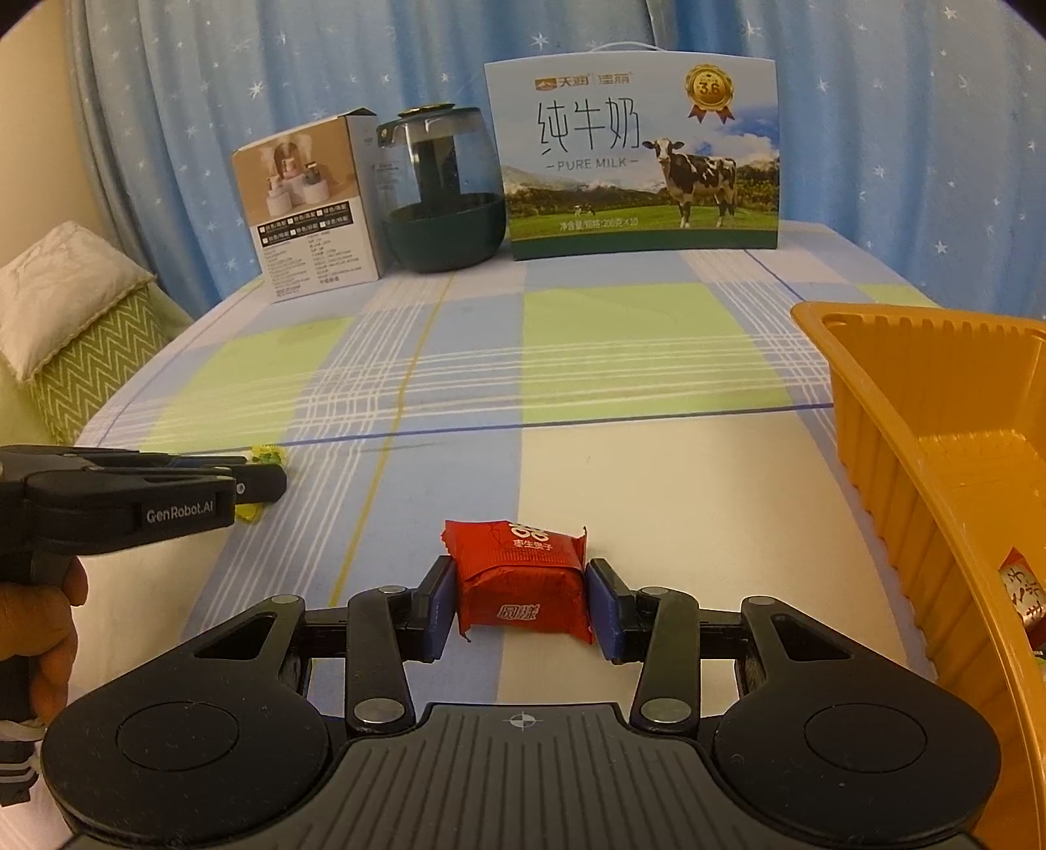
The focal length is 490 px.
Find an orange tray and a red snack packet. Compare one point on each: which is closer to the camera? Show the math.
Orange tray: at (939, 393), depth ≈ 18.5 cm
Red snack packet: at (517, 573), depth ≈ 12.9 cm
Compare the depths: 12.9 < 18.5
Closer to the camera: red snack packet
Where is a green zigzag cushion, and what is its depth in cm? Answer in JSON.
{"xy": [118, 361], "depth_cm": 81.9}
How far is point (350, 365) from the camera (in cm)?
32.9
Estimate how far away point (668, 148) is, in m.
0.373
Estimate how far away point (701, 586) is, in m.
0.165
